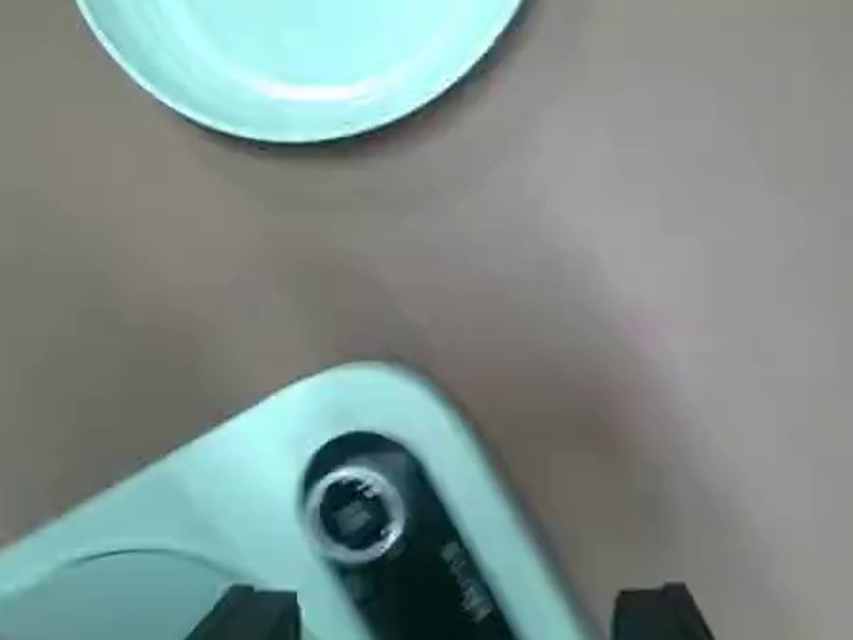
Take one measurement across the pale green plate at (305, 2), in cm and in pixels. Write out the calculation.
Real size ~ 16.6 cm
Opposite edges: (90, 26), (505, 26)
Apparent size = 505 - 90 = 415 px
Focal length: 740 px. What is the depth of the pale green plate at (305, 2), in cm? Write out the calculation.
Distance = focal length * real size / apparent size = 740 * 16.6 / 415 = 29.6 cm
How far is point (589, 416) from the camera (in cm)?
31.1
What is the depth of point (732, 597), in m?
0.31
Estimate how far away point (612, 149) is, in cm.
30.2
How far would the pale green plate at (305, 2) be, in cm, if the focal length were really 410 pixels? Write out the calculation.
Distance = focal length * real size / apparent size = 410 * 16.6 / 415 = 16.4 cm
